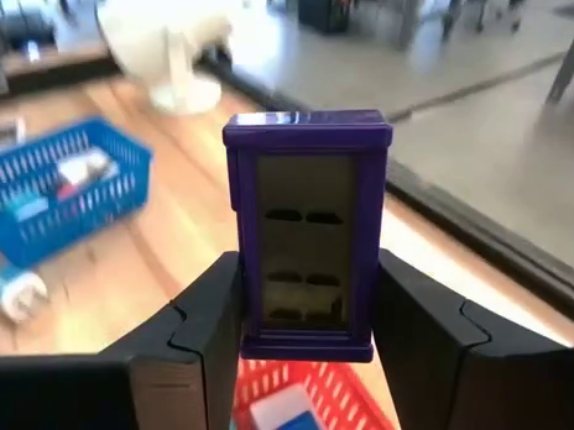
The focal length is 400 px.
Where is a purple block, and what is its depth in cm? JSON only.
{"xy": [307, 226], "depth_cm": 9.5}
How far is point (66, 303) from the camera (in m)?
0.309
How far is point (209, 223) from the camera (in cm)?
38.3
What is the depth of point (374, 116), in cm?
8.7
